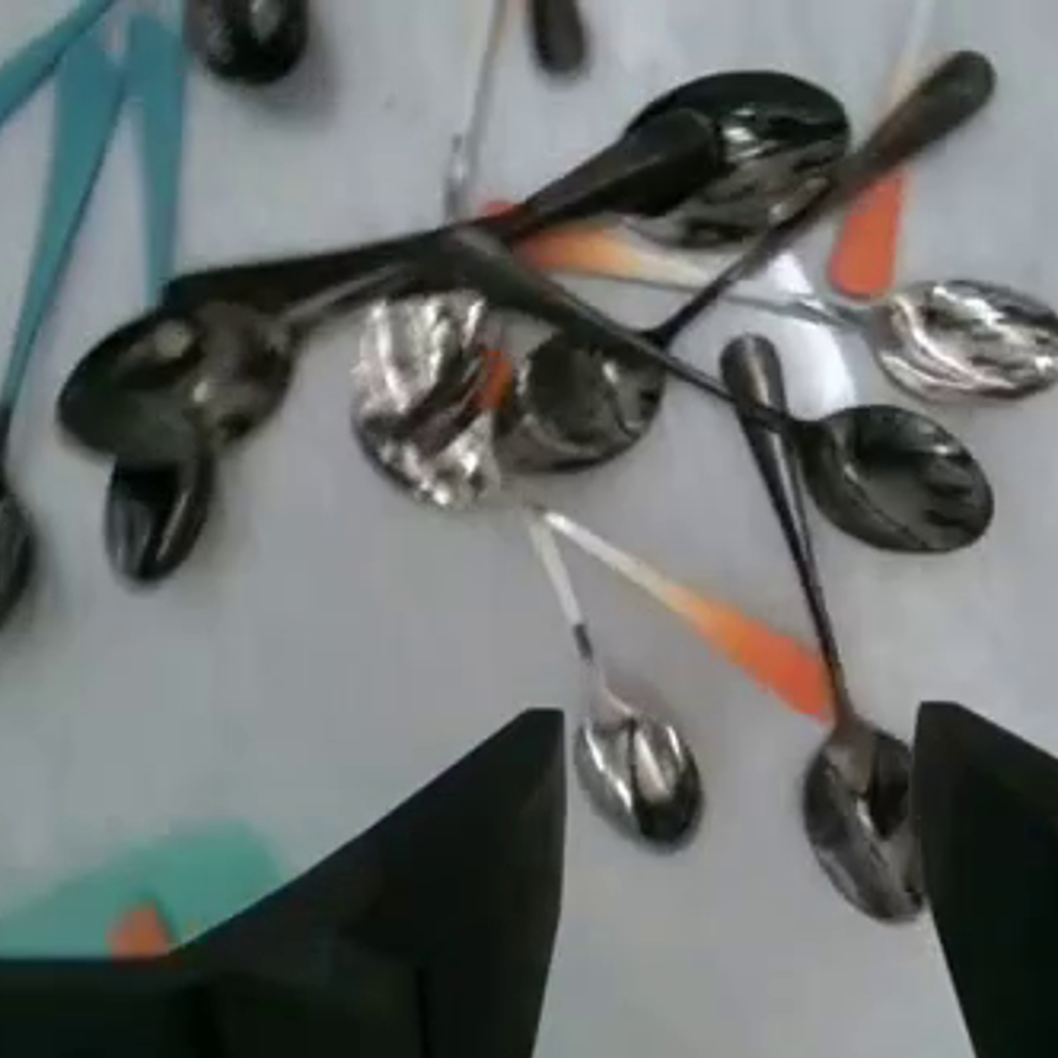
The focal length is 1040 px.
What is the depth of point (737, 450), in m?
0.303
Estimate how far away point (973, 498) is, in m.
0.287
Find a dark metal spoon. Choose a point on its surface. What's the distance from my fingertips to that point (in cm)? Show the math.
Where the fingertips would meet: pixel (727, 758), depth ≈ 10.9 cm
Dark metal spoon: pixel (893, 476), depth ≈ 29.4 cm
Ahead = object depth - fingertip depth = 29.4 - 10.9 = 18.5 cm
Right of the fingertips ≈ 6.5 cm
Down from the fingertips ≈ -4.8 cm
Total distance = √(ahead² + right² + down²) = √(18.5² + 6.5² + (-4.8)²) = 20.2 cm
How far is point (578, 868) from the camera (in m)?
0.318
